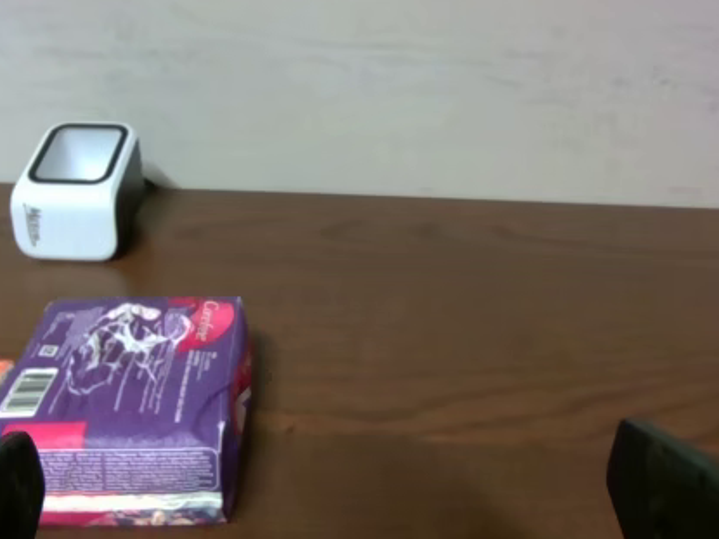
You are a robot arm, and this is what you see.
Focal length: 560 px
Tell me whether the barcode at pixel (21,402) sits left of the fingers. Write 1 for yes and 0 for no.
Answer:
1
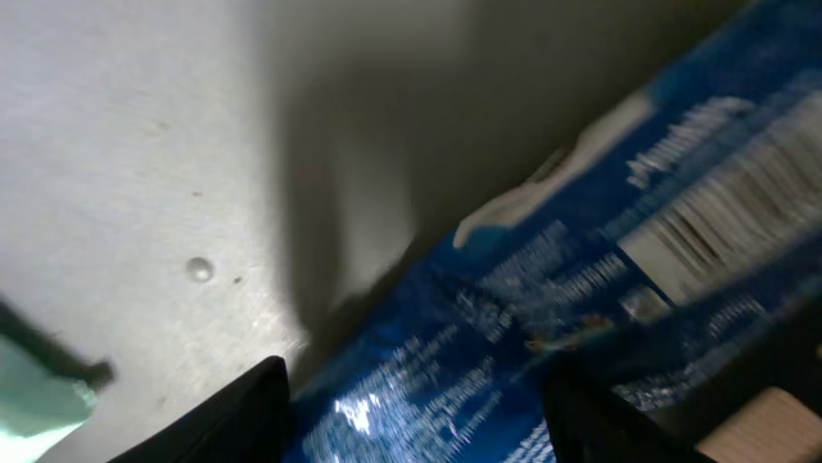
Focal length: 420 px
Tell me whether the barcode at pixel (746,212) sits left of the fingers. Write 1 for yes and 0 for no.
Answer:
0
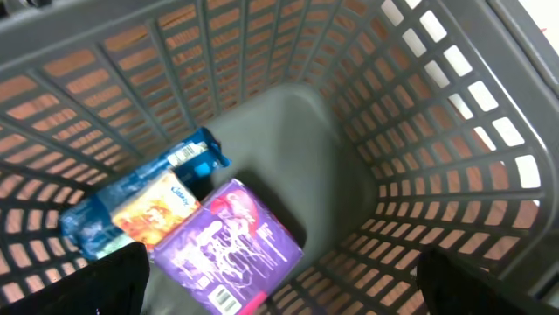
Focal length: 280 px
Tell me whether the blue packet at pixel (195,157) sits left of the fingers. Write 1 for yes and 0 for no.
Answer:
1
